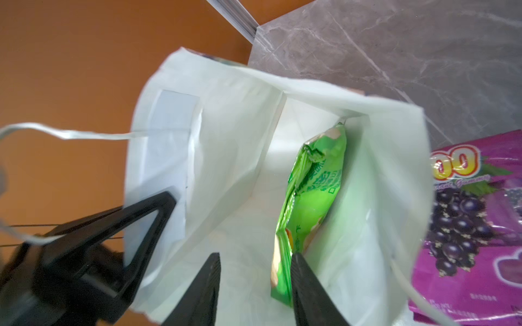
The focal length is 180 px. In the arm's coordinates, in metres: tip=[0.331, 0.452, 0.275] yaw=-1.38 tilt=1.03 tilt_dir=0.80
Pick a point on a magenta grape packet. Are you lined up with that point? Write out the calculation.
Magenta grape packet: at (466, 276)
Going straight down, the gripper lands at: (374, 239)
Error right in the picture ≈ 0.082 m
Error up in the picture ≈ -0.024 m
Picture right, in the arm's axes = (cos(yaw), sin(yaw)) = (cos(-1.38), sin(-1.38)) = (0.190, -0.982)
Picture up, in the arm's axes = (-sin(yaw), cos(yaw)) = (0.982, 0.190)
Move = error right × picture right + error up × picture up = 0.082 × (0.190, -0.982) + (-0.024) × (0.982, 0.190) = (-0.008, -0.085) m
Target = tip + move = (0.331, 0.452) + (-0.008, -0.085) = (0.323, 0.367) m
Distance to move = √((-0.008)² + (-0.085)²) = 0.085 m
Lined up (within 0.02 m)? 0.085 ≥ 0.02, so no
